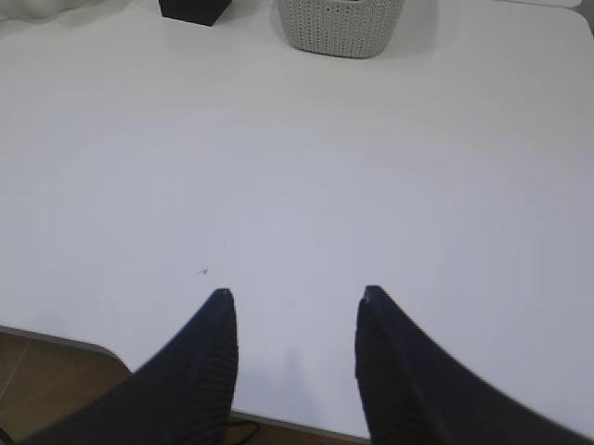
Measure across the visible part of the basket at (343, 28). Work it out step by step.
Physical size ≈ 12.8 cm
Opposite edges: (284, 29), (393, 29)
Apparent size = 393 - 284 = 109 px
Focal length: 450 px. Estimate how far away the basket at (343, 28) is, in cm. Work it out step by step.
Depth = focal length * physical size / apparent size = 450 * 12.8 / 109 = 52.8 cm
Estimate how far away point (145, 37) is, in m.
0.571
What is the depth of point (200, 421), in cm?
8.0
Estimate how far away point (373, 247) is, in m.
0.385
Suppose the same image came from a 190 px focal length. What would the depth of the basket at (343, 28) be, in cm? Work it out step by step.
Depth = focal length * physical size / apparent size = 190 * 12.8 / 109 = 22.3 cm
